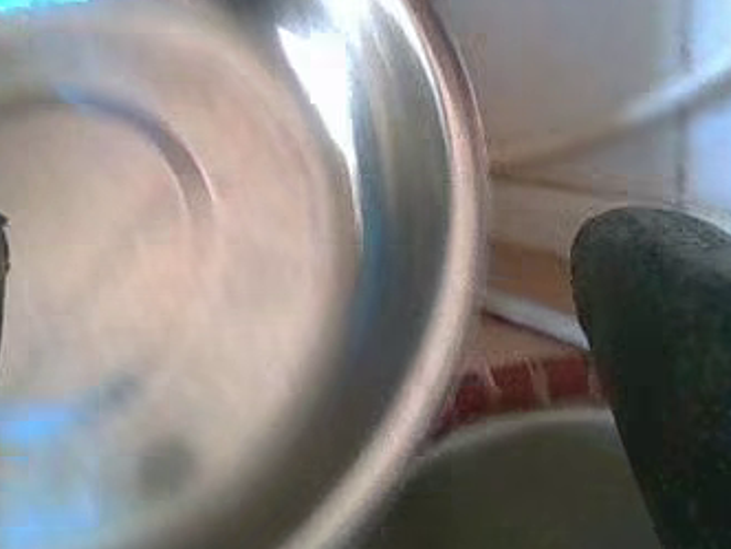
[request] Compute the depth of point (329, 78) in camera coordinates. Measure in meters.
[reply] The depth is 0.167 meters.
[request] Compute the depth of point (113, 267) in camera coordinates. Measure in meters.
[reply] The depth is 0.170 meters.
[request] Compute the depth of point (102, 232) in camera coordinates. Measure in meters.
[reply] The depth is 0.171 meters.
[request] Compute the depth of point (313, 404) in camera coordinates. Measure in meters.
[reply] The depth is 0.158 meters.
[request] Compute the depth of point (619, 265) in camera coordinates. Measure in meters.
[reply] The depth is 0.094 meters.
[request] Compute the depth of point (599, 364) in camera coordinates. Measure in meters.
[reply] The depth is 0.101 meters.
